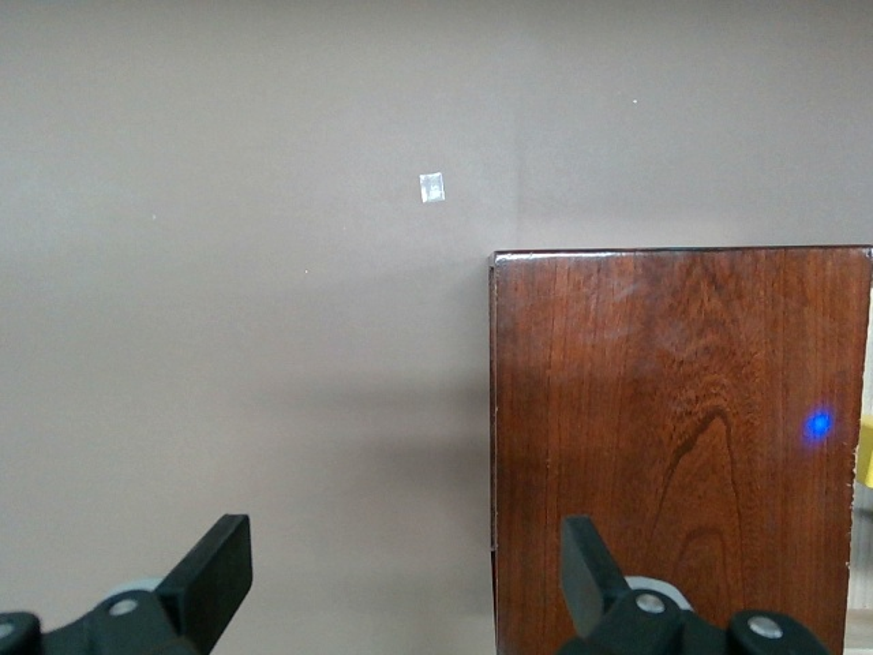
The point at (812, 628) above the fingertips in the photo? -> No.
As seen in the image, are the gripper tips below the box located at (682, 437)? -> Yes.
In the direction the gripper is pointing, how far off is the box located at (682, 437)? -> 20.9 cm.
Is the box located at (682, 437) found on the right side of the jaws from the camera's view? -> Yes.
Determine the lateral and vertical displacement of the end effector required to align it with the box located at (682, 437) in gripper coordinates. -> 18.2 cm to the right, 3.0 cm down.
